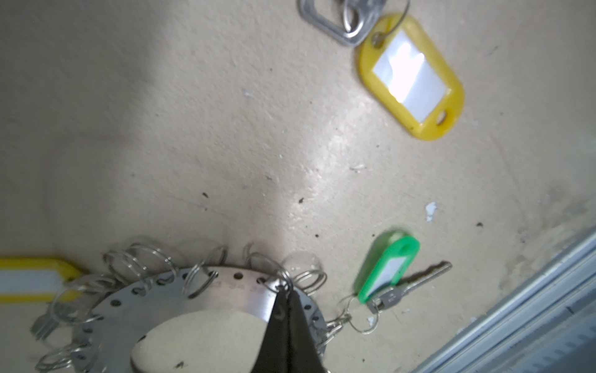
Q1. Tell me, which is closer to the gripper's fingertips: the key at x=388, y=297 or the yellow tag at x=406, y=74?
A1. key

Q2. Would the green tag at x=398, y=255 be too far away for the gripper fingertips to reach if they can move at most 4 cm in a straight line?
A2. yes

